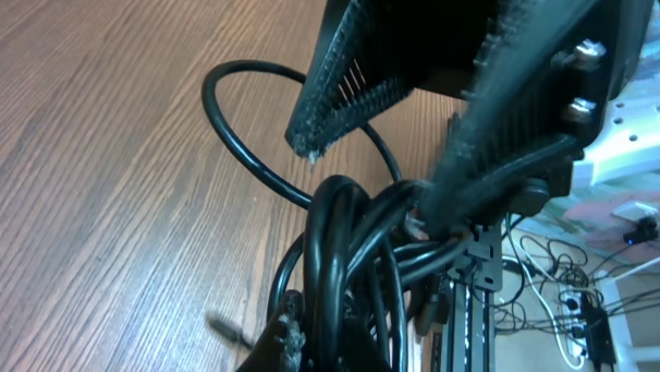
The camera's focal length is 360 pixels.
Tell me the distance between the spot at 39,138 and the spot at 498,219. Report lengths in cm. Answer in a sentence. The real-world distance between the spot at 39,138 and the spot at 498,219 is approximately 50.2 centimeters.
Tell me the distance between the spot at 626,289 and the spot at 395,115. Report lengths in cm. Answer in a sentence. The real-world distance between the spot at 626,289 and the spot at 395,115 is approximately 146.0 centimeters.
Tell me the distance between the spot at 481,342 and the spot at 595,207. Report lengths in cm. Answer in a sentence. The real-world distance between the spot at 481,342 and the spot at 595,207 is approximately 127.3 centimeters.
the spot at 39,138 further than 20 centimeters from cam yes
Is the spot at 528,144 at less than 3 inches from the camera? no
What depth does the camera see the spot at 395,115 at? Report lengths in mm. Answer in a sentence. The depth of the spot at 395,115 is 513 millimeters.
